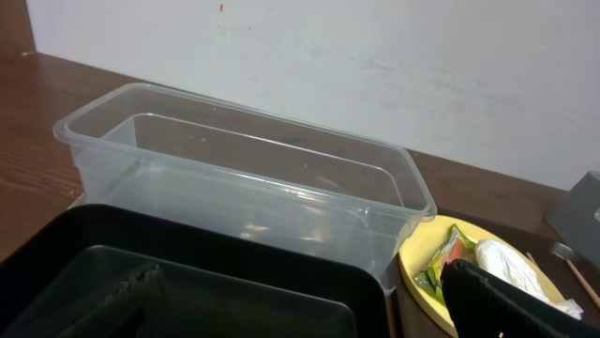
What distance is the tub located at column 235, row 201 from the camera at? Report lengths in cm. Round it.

26 cm

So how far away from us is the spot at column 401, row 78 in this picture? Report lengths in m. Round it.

0.55 m

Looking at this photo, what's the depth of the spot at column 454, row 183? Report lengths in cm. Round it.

54 cm

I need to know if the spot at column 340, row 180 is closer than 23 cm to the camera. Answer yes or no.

no

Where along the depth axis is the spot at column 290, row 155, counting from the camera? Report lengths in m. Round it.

0.37 m

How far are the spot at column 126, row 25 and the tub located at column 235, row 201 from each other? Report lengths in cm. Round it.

49 cm

